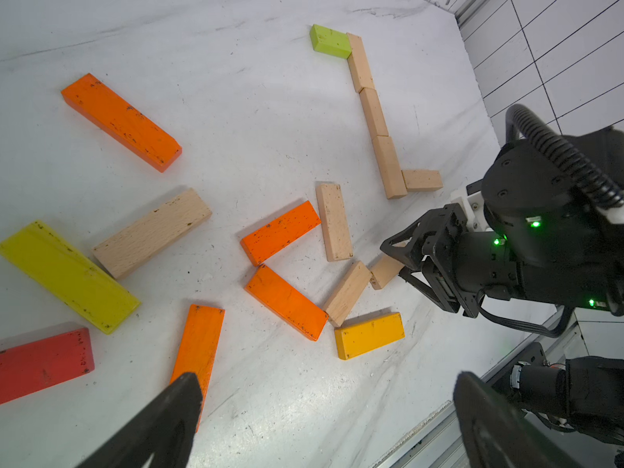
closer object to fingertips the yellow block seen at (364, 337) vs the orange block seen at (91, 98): The yellow block
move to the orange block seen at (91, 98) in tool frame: Left 19.2 cm, then up 8.4 cm, then forward 18.3 cm
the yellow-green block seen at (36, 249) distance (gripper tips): 22.1 cm
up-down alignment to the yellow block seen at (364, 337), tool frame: Down 14.3 cm
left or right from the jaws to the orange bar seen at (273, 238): Left
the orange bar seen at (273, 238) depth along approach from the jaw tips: 17.9 cm
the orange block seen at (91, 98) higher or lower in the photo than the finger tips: Higher
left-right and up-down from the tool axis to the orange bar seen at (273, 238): Left 4.7 cm, then down 3.8 cm
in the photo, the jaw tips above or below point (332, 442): Above
